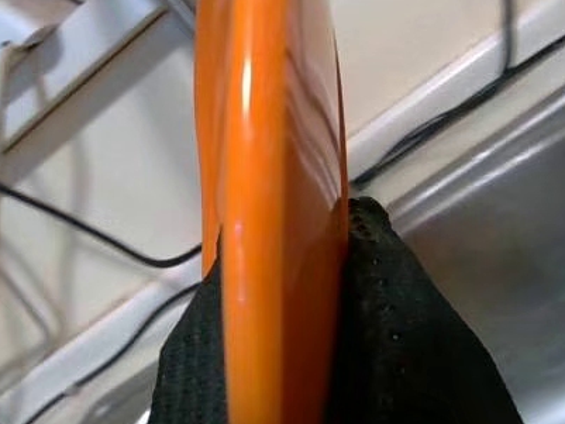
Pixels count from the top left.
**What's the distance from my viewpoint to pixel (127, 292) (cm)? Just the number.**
49.5

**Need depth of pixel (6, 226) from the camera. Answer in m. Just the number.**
0.467

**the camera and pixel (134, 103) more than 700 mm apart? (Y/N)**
N.

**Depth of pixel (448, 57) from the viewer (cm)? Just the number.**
41.9

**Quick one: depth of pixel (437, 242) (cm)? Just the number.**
35.4

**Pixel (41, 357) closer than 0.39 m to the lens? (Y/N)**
N.

